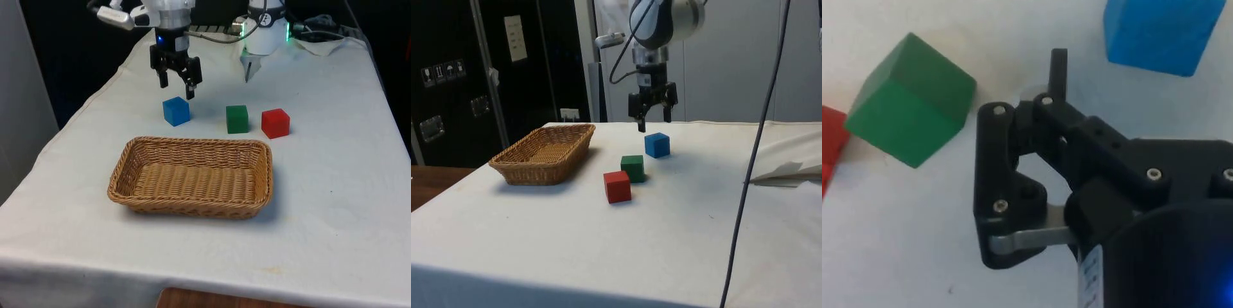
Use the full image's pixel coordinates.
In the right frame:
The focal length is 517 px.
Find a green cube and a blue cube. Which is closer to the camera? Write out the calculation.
Green cube: at (910, 101), depth: about 28.8 cm
Blue cube: at (1163, 6), depth: about 25.4 cm
Depths: 25.4 < 28.8
Closer to the camera: blue cube
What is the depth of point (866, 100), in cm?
28.8
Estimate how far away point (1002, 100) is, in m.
0.353
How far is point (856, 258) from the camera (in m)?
0.458
